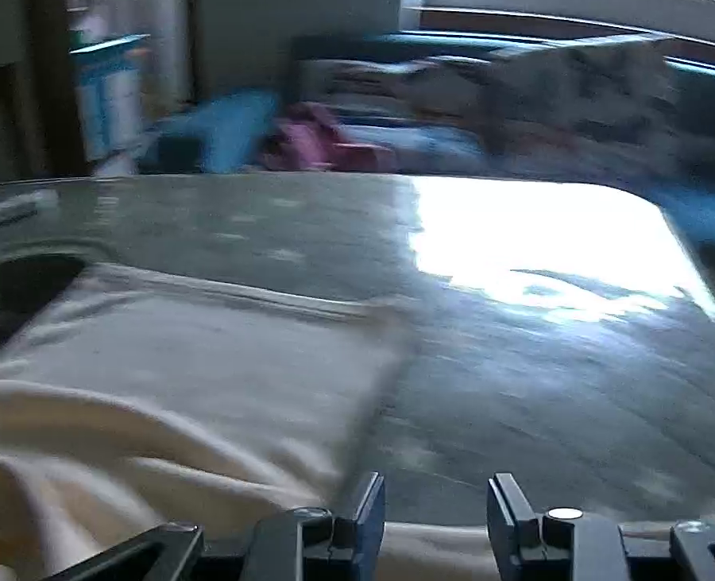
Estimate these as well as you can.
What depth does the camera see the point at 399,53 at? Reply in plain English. It's about 1.92m away.
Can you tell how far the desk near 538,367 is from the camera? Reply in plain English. Roughly 0.35m from the viewpoint.
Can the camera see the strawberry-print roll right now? no
